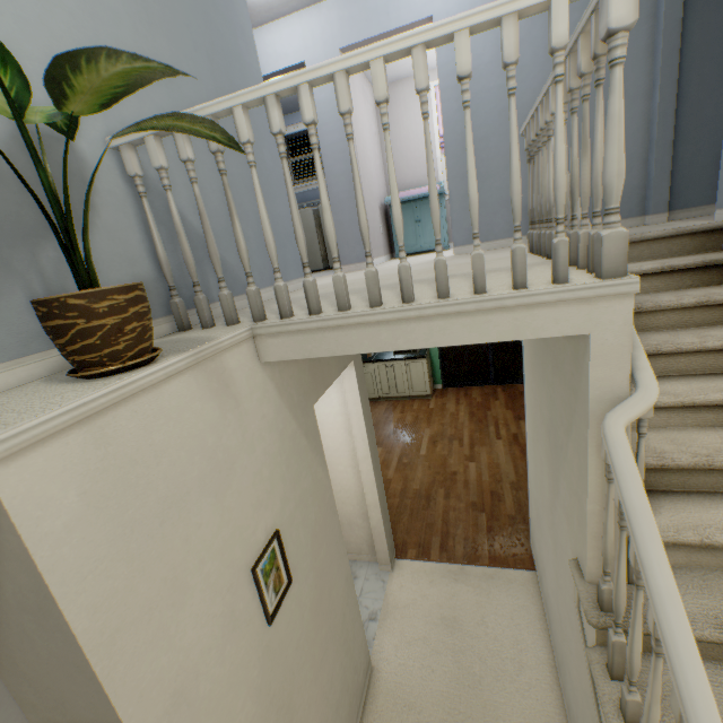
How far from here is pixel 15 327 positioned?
3.64 ft

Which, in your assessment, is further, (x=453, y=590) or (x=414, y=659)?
(x=453, y=590)

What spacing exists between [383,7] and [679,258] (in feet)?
11.0

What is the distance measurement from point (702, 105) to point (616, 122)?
3212mm

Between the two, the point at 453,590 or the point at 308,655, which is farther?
the point at 453,590

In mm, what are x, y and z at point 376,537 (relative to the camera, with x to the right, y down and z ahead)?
(139, 1607, 3307)

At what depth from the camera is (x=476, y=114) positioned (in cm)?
341

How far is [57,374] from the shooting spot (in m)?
1.18

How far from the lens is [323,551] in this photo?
2037mm

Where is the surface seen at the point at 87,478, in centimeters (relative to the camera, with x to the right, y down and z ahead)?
(-65, 28, 86)

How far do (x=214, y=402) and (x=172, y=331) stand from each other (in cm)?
61

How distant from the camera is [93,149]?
1.39 metres

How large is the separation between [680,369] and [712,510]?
0.76m

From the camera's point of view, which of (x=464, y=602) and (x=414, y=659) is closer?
(x=414, y=659)

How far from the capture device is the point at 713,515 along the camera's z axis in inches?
59.2

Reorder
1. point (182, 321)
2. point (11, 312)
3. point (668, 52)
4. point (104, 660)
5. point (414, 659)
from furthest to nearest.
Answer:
1. point (668, 52)
2. point (414, 659)
3. point (182, 321)
4. point (11, 312)
5. point (104, 660)

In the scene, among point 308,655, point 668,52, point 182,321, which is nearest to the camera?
point 182,321

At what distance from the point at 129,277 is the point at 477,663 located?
323cm

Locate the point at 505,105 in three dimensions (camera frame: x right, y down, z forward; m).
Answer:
(1.33, -2.36, 3.33)

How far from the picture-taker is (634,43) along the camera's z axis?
9.77 feet

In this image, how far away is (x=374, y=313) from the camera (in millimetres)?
1359

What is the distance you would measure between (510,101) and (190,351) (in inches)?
49.7

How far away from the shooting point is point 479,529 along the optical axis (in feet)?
12.1
